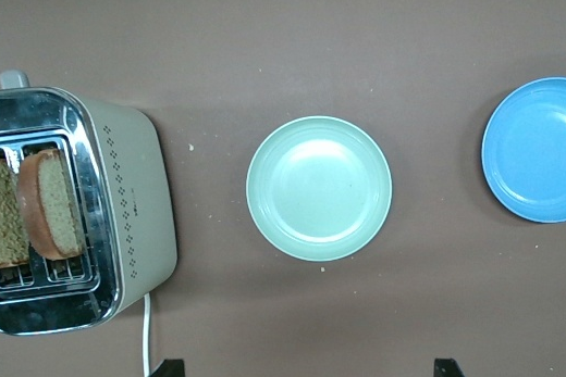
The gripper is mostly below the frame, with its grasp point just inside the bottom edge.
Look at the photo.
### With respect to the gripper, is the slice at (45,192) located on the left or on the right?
Left

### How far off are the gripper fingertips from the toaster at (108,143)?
37.9 centimeters

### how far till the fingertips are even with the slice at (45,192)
22.1 centimeters

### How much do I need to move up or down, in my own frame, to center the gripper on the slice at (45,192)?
Up: 5.8 centimeters

